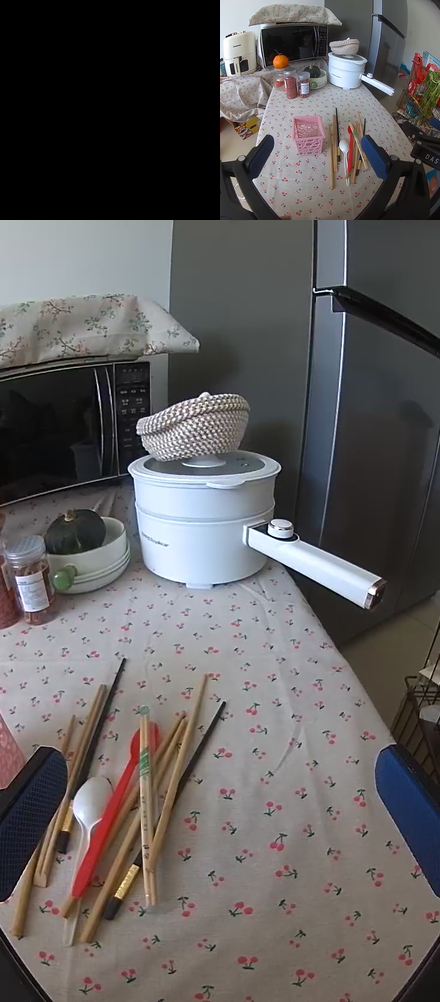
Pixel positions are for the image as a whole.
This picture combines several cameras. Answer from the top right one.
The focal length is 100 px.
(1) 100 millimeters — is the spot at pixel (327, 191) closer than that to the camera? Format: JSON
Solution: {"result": false}
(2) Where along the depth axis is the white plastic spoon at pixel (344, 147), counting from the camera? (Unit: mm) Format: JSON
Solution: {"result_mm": 309}
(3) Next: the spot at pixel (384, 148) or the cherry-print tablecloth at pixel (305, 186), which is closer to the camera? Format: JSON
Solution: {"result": "cherry-print tablecloth at pixel (305, 186)"}
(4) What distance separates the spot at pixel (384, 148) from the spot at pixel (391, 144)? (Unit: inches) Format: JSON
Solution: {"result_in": 2}
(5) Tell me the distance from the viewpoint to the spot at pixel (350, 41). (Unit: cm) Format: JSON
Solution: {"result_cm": 45}
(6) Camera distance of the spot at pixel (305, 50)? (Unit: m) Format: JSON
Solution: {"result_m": 0.59}
